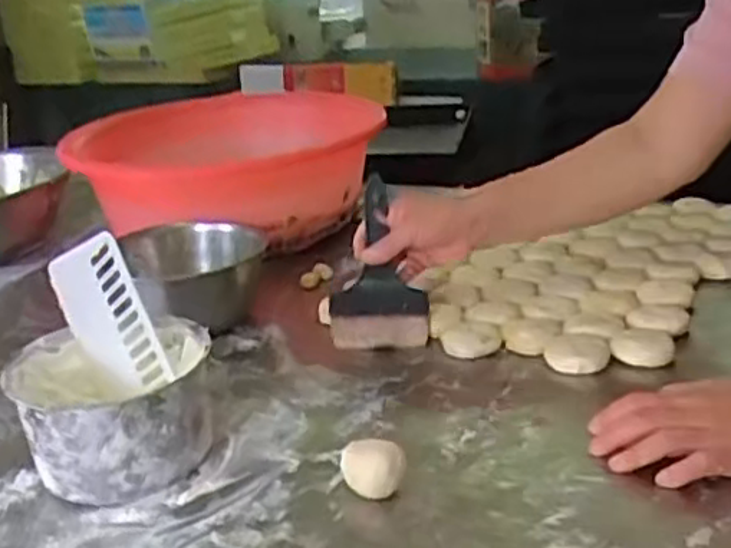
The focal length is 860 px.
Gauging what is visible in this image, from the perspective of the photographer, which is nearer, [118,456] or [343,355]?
[118,456]

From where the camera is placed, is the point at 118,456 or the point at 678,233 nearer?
the point at 118,456

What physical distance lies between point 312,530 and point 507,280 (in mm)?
423

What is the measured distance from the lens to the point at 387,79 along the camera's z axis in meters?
2.828

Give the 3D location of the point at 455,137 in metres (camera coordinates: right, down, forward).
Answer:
(0.181, -0.275, 1.712)

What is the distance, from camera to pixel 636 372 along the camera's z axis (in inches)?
30.14

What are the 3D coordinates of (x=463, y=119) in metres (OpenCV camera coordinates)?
(0.196, -0.310, 1.714)

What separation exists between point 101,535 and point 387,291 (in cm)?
37.0

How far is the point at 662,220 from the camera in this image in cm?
101.1

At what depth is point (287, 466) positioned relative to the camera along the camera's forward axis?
26.10 inches

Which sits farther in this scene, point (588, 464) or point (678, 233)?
point (678, 233)

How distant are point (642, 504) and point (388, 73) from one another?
2.352m

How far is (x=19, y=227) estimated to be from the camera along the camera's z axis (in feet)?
3.683

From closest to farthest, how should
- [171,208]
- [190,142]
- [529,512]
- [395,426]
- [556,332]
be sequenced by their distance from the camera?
[529,512] < [395,426] < [556,332] < [171,208] < [190,142]

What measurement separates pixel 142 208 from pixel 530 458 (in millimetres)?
666

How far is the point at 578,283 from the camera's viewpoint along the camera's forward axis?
0.905 meters

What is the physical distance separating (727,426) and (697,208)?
19.62 inches

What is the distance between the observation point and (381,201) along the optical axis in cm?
89.8

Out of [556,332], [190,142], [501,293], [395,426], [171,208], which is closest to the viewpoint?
[395,426]

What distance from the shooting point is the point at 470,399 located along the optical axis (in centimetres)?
74.9

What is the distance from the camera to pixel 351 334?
852 mm

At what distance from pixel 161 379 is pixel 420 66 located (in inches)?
92.27

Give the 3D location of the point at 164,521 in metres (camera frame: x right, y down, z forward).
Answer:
(-0.144, 0.178, 0.616)
